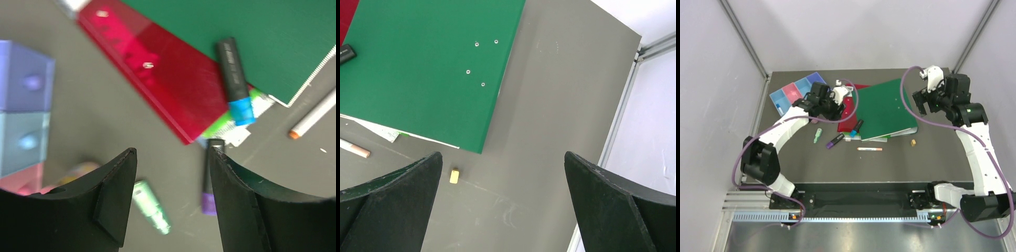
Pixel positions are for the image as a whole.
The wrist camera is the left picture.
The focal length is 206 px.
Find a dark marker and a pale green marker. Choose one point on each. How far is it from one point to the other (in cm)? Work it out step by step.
Dark marker: pixel (233, 78), depth: about 24.0 cm
Pale green marker: pixel (151, 207), depth: about 28.1 cm
Gap in the image plane: about 19.5 cm
Depth gap = 28.1 - 24.0 = 4.1 cm
Straight-line distance = sqrt(gap in the image plane^2 + depth gap^2) = sqrt(19.5^2 + 4.1^2) = 19.9 cm
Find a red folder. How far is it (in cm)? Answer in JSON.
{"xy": [157, 68], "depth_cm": 26.0}
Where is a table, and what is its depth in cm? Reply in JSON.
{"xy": [171, 153], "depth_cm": 28.5}
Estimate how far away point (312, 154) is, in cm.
27.2
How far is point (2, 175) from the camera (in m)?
0.230
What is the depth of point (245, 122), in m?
0.250
